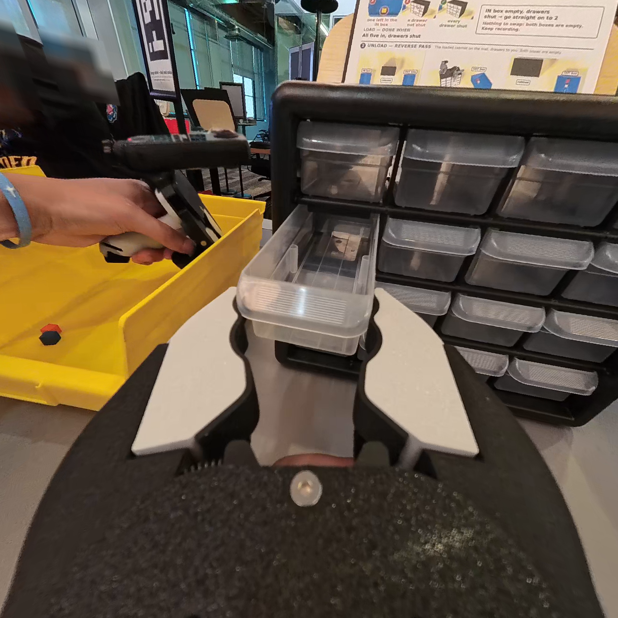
Query: Checking: how far is the point at <186, 100> from my camera right now? (Unit: metres) Roughly is fine. Reply in plain English.
Result: It's about 2.23 m away.
Query: What's the range from the camera to the point at <129, 338>? (Unit: metres) Roughly is fine. Reply in plain English.
Result: Maybe 0.15 m.
Query: How far away from the viewer does the point at <351, 256> sit? (Unit: metres) Roughly is fine. Reply in plain English.
Result: Looks like 0.17 m.
Query: how far between the point at <364, 556> and the point at <351, 256>
(Unit: metres) Roughly is fine. Reply in plain English.
Result: ~0.15 m
Query: I'm checking: the point at <296, 2> further than 2 m from the camera? Write 1 for yes and 0 for no.
Result: 1
Query: Give an estimate of the distance between the point at <296, 2> and the point at <129, 338>. (Unit: metres) Roughly is fine. Reply in plain English.
Result: It comes to 6.42 m.
Query: The point at <364, 556> is it farther from camera than the point at <614, 185>? Write 1 for yes and 0 for no.
Result: 0
